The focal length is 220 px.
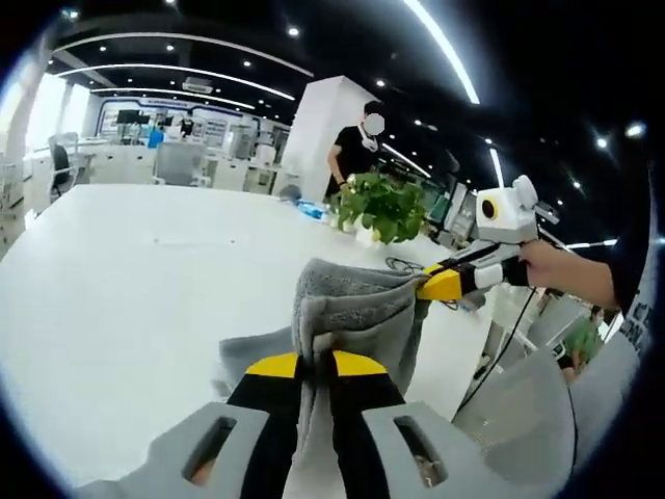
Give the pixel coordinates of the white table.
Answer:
[125, 270]

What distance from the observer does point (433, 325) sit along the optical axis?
0.476 meters

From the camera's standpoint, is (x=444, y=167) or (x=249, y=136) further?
(x=249, y=136)

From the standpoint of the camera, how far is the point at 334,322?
0.120 meters

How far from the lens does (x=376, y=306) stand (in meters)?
0.136

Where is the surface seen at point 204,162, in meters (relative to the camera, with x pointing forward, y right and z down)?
(2.210, -1.447, -1.097)

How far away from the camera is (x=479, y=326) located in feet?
1.769

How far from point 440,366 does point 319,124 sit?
351.5 centimetres

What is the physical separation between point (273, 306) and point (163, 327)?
0.636ft

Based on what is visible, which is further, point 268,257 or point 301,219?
point 301,219

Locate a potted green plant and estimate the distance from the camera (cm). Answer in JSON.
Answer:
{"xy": [382, 206], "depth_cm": 75.6}

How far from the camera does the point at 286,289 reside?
0.432 metres

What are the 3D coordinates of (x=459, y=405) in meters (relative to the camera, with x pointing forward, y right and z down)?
(0.257, 0.233, 0.261)

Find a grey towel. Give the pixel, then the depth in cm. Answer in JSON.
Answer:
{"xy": [348, 317], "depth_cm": 12.4}

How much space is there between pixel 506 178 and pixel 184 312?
5595 mm

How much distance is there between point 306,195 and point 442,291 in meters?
3.165

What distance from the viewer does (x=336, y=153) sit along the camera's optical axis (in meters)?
1.585

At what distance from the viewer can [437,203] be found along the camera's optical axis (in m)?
1.794

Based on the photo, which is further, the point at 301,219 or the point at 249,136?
the point at 249,136

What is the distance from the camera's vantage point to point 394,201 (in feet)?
2.411
